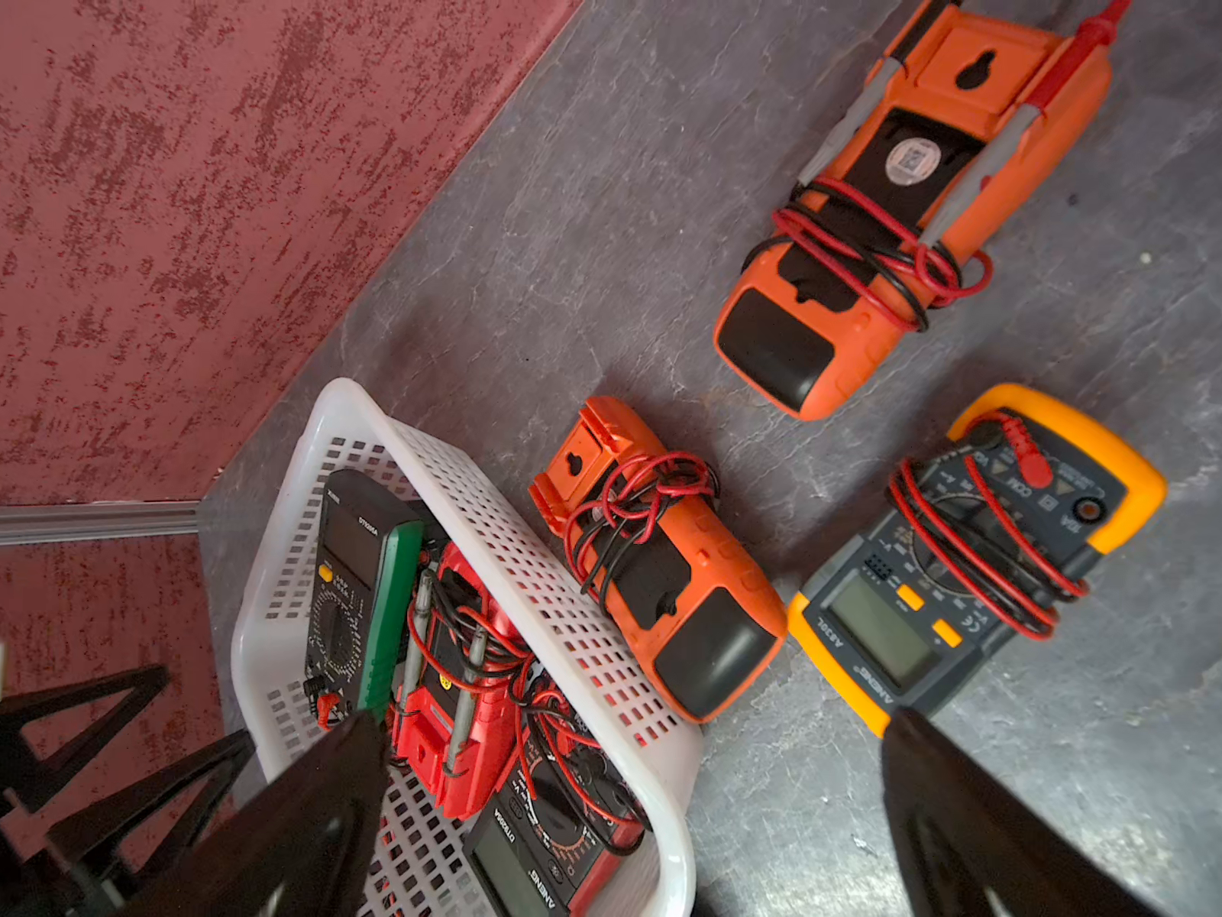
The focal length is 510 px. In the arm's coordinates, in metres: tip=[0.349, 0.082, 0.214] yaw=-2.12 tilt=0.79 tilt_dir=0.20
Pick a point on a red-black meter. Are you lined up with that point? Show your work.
Red-black meter: at (457, 720)
Going straight down, the gripper lands at: (840, 597)
Gap right in the picture ≈ -0.219 m
Gap up in the picture ≈ -0.089 m
Picture right, in the arm's axes = (cos(yaw), sin(yaw)) = (cos(-2.12), sin(-2.12)) = (-0.522, -0.853)
Picture up, in the arm's axes = (-sin(yaw), cos(yaw)) = (0.853, -0.522)
Move = gap right × picture right + gap up × picture up = -0.219 × (-0.522, -0.853) + (-0.089) × (0.853, -0.522) = (0.038, 0.233) m
Goal = tip + move = (0.349, 0.082) + (0.038, 0.233) = (0.387, 0.315) m
Length of the move = √(0.038² + 0.233²) = 0.236 m
Lined up (within 0.02 m)? 0.236 ≥ 0.02, so no
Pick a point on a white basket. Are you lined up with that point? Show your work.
White basket: at (421, 880)
Going straight down, the gripper lands at: (840, 597)
Gap right in the picture ≈ -0.266 m
Gap up in the picture ≈ -0.201 m
Picture right, in the arm's axes = (cos(yaw), sin(yaw)) = (cos(-2.12), sin(-2.12)) = (-0.522, -0.853)
Picture up, in the arm's axes = (-sin(yaw), cos(yaw)) = (0.853, -0.522)
Move = gap right × picture right + gap up × picture up = -0.266 × (-0.522, -0.853) + (-0.201) × (0.853, -0.522) = (-0.033, 0.332) m
Goal = tip + move = (0.349, 0.082) + (-0.033, 0.332) = (0.316, 0.414) m
Length of the move = √((-0.033)² + 0.332²) = 0.334 m
Lined up (within 0.02 m)? 0.334 ≥ 0.02, so no
